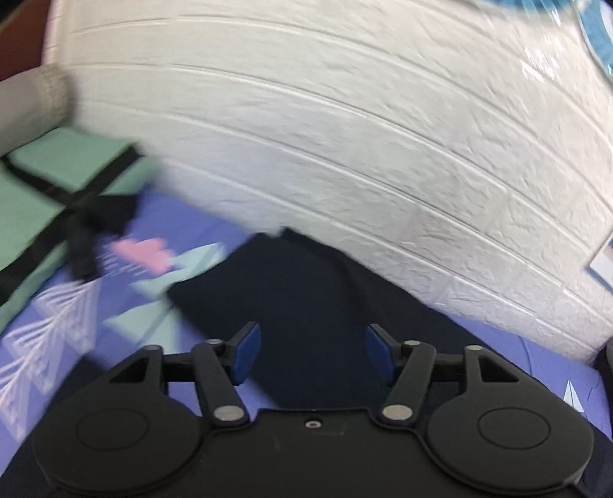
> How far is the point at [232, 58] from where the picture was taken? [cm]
About 27.2 cm.
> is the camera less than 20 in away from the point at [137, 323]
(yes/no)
yes
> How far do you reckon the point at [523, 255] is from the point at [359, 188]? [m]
About 0.250 m.
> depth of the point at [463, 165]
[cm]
Close to 28.4 cm.
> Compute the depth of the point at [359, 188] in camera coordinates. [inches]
The camera is 13.4 in from the point at [359, 188].
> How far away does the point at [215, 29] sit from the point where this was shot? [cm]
Looks like 24.8 cm.
